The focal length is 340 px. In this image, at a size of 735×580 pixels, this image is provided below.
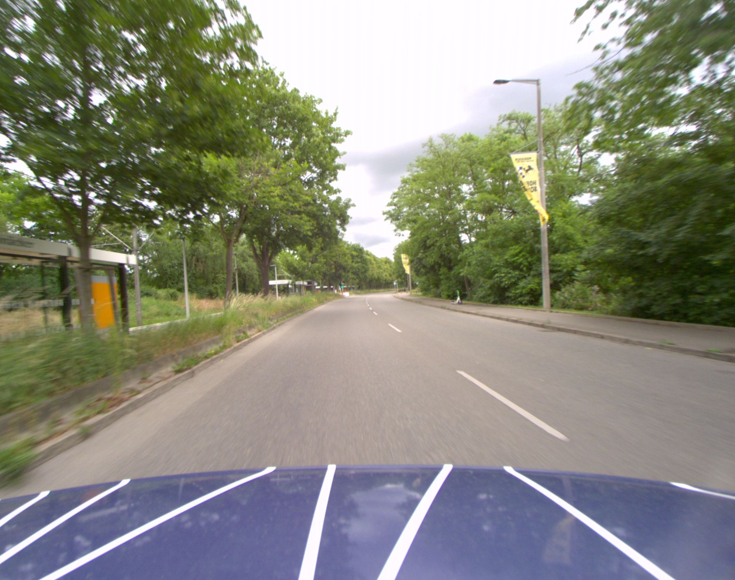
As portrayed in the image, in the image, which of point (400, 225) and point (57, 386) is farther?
point (400, 225)

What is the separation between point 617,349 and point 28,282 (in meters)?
32.7

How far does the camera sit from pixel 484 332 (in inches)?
496

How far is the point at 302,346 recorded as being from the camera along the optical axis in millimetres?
10536

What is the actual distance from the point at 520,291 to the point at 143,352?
1901cm

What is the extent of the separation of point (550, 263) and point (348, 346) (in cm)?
1476

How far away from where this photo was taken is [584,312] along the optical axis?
16.8 m

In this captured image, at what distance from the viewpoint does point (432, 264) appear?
1294 inches

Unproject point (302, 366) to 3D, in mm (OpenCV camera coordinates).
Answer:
(-1504, 1733, 7630)

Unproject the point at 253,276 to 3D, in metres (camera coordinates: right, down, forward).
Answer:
(-21.61, -2.40, 62.35)

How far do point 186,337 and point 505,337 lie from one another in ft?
30.5

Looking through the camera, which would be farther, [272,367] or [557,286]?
[557,286]

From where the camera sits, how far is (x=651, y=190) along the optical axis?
9.90 metres

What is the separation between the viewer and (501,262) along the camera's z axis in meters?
21.6

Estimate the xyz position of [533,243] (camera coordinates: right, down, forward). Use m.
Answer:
(9.03, -2.54, 20.19)

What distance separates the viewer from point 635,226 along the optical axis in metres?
12.3

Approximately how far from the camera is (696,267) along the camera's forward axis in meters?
12.0

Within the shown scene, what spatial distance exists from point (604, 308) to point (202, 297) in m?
44.8

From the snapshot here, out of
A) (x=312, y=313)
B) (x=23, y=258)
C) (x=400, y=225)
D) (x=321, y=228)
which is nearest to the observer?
(x=23, y=258)

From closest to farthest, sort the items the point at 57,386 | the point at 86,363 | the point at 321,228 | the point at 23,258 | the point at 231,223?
1. the point at 57,386
2. the point at 86,363
3. the point at 23,258
4. the point at 231,223
5. the point at 321,228

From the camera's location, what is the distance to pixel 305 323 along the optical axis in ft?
58.4

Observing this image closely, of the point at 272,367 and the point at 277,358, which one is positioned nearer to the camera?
the point at 272,367

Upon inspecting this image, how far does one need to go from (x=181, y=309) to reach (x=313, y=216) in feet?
72.7
